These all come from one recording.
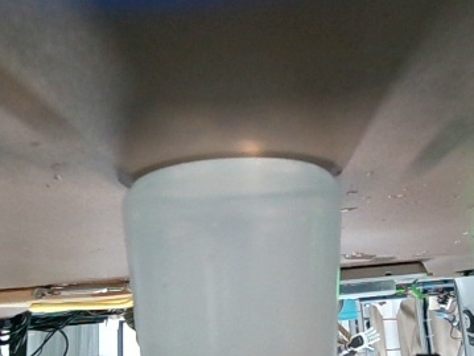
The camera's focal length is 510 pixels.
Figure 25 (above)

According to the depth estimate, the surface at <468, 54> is 9.0 centimetres from the camera.
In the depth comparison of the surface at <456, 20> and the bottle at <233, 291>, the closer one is the surface at <456, 20>.
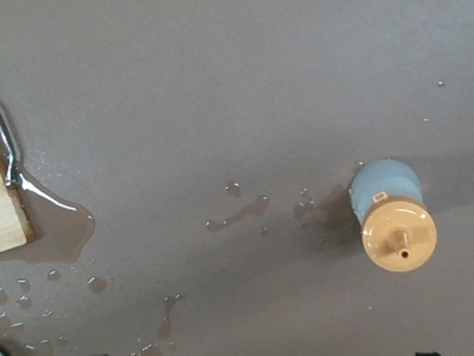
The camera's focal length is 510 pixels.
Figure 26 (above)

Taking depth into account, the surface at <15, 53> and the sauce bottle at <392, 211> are 43.4 centimetres apart.
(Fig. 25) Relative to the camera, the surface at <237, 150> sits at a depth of 14.1 centimetres.
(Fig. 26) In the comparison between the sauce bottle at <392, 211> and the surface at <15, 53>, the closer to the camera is the sauce bottle at <392, 211>.
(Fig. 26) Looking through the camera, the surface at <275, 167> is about 52.9 centimetres away.
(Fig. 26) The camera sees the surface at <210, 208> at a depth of 55.2 centimetres.
